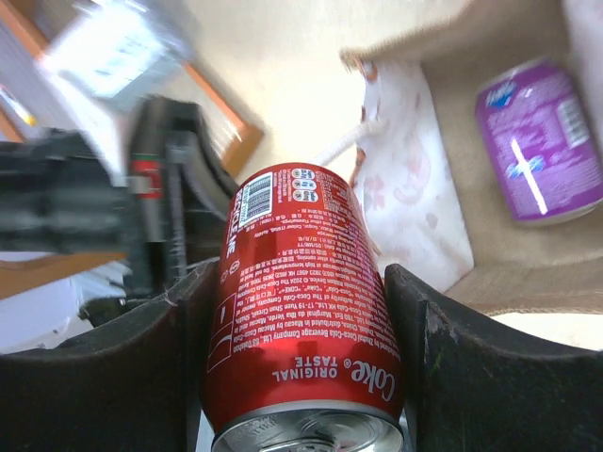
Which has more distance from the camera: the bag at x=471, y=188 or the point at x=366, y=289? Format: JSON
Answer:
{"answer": "bag at x=471, y=188"}
